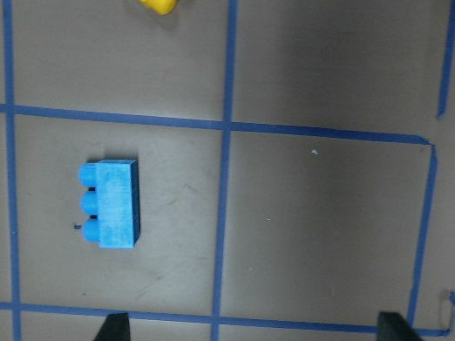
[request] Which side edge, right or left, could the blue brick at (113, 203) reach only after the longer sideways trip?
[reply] right
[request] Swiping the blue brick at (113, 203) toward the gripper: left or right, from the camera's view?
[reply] right
